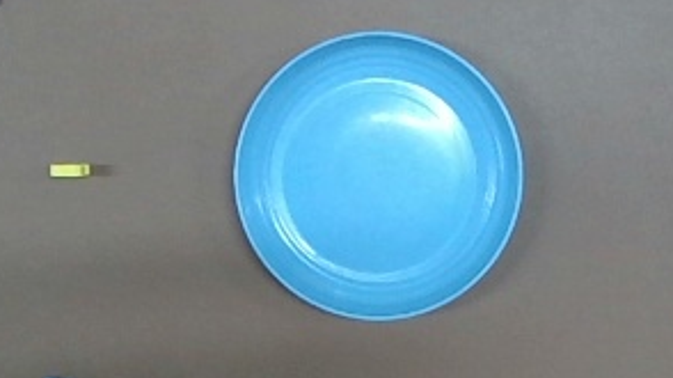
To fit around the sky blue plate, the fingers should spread 196 millimetres.
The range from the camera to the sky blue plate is 622 millimetres.
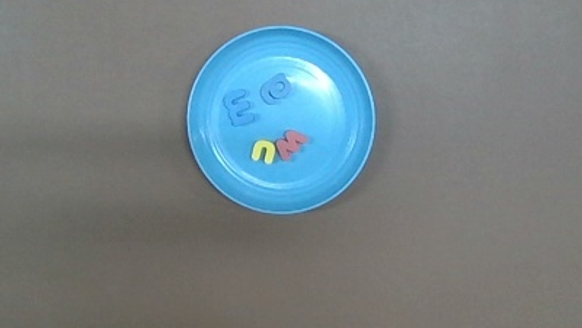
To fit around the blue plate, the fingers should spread 196 millimetres.
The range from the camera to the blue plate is 605 millimetres.
